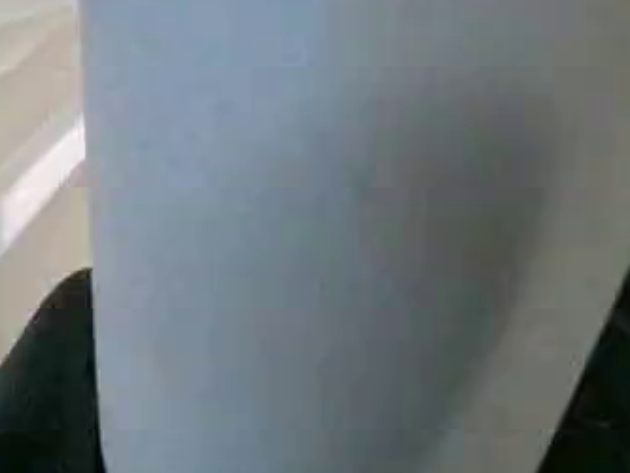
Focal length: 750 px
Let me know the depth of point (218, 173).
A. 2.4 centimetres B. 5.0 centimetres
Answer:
B.
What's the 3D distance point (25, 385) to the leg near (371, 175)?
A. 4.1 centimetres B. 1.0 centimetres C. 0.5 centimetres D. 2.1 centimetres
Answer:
A.
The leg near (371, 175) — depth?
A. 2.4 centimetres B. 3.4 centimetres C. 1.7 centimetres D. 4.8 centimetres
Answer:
D.
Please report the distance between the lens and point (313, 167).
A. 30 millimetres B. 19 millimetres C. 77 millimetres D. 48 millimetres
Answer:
D.
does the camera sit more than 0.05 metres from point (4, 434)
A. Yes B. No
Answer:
A.
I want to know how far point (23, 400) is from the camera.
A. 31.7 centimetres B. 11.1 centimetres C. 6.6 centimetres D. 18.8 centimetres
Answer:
C.
